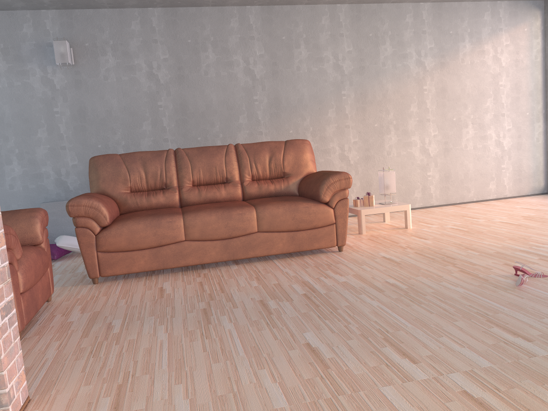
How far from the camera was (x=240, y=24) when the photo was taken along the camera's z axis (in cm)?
523

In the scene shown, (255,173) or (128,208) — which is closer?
(128,208)

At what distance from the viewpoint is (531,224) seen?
14.3 feet

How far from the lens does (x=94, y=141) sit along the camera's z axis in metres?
5.02

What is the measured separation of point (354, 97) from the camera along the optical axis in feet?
18.3

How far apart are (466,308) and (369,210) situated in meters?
2.21

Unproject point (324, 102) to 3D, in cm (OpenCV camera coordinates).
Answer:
(58, -120, 552)

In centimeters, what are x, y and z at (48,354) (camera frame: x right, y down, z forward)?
(-107, 70, 225)

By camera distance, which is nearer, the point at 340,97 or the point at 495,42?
the point at 340,97

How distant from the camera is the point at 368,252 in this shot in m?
3.80

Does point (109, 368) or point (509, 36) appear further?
point (509, 36)

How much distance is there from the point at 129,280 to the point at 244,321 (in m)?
1.42

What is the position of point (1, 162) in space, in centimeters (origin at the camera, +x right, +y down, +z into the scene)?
(-278, -43, 485)

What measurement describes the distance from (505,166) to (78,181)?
204 inches

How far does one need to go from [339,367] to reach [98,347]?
1.18m

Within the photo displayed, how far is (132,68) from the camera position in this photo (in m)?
5.03

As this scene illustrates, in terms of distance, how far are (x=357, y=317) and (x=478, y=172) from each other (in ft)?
14.3

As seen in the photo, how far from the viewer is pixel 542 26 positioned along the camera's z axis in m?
6.04

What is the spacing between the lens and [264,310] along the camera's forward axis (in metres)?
2.61

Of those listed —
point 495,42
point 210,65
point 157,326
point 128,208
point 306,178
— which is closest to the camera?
point 157,326

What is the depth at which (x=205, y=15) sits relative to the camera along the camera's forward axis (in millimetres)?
5143

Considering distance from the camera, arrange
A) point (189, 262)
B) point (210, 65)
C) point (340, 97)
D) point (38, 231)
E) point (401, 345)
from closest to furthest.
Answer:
point (401, 345) → point (38, 231) → point (189, 262) → point (210, 65) → point (340, 97)

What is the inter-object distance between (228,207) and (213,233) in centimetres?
24
